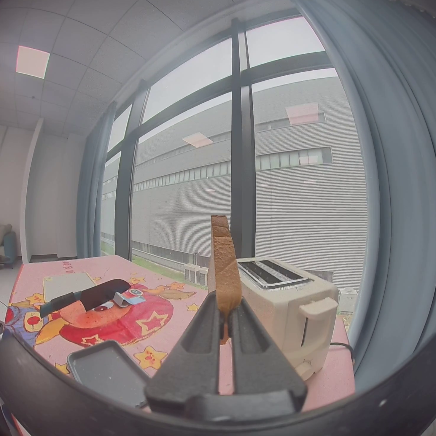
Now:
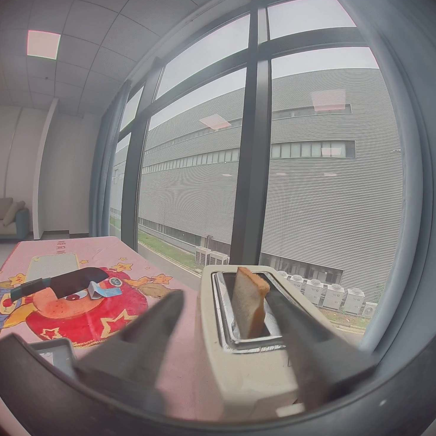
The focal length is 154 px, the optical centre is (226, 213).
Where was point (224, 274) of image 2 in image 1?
[243, 263]
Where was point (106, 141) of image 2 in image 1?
[94, 162]
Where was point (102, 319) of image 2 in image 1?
[137, 321]
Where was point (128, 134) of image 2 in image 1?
[117, 154]
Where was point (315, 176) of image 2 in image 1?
[295, 187]
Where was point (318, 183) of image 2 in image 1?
[298, 193]
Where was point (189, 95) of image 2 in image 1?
[178, 118]
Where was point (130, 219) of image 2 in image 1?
[124, 239]
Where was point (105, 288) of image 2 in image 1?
[128, 297]
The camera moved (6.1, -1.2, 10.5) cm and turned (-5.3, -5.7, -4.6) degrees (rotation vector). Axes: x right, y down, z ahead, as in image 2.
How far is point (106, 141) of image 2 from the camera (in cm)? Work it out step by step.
In image 1: (94, 162)
Lens distortion: too large to triangulate
Depth by eye ≈ 171.4 cm
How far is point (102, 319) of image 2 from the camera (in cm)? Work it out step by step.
In image 1: (137, 321)
Lens distortion: too large to triangulate
Depth by eye ≈ 23.0 cm
